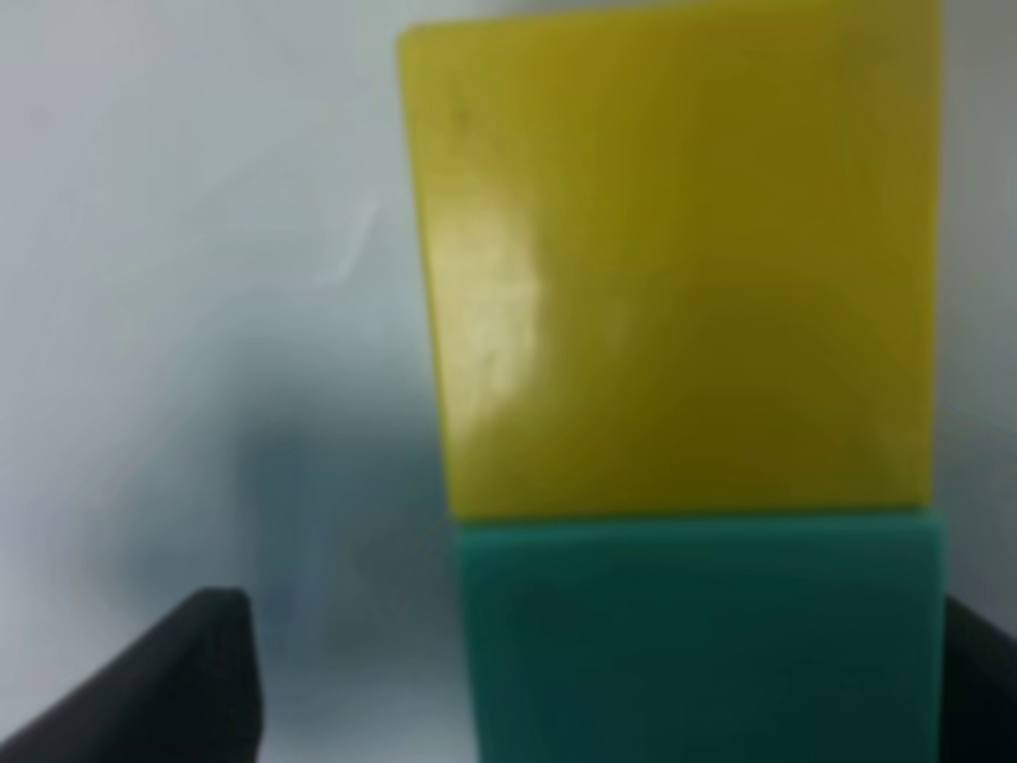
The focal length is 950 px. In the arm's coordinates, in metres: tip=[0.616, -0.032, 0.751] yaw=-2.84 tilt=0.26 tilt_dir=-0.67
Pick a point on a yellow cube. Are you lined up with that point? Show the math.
Yellow cube: pixel (668, 271)
Spot straight below the gripper: (542, 633)
Error right in the picture ≈ 0.014 m
Error up in the picture ≈ 0.046 m
Picture right, in the arm's axes = (cos(yaw), sin(yaw)) = (cos(-2.84), sin(-2.84)) = (-0.955, -0.297)
Picture up, in the arm's axes = (-sin(yaw), cos(yaw)) = (0.297, -0.955)
Move = error right × picture right + error up × picture up = 0.014 × (-0.955, -0.297) + 0.046 × (0.297, -0.955) = (0.000, -0.048) m
Target = tip + move = (0.616, -0.032) + (0.000, -0.048) = (0.616, -0.080) m
Distance to move = √(0.000² + (-0.048)²) = 0.048 m
Lined up (within 0.02 m)? 0.048 ≥ 0.02, so no
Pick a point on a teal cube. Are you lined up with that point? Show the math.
Teal cube: pixel (699, 644)
Spot straight below the gripper: (542, 633)
Error right in the picture ≈ 0.018 m
Error up in the picture ≈ 0.011 m
Picture right, in the arm's axes = (cos(yaw), sin(yaw)) = (cos(-2.84), sin(-2.84)) = (-0.955, -0.297)
Picture up, in the arm's axes = (-sin(yaw), cos(yaw)) = (0.297, -0.955)
Move = error right × picture right + error up × picture up = 0.018 × (-0.955, -0.297) + 0.011 × (0.297, -0.955) = (-0.014, -0.016) m
Target = tip + move = (0.616, -0.032) + (-0.014, -0.016) = (0.602, -0.048) m
Distance to move = √((-0.014)² + (-0.016)²) = 0.021 m
Lined up (within 0.02 m)? 0.021 ≥ 0.02, so no
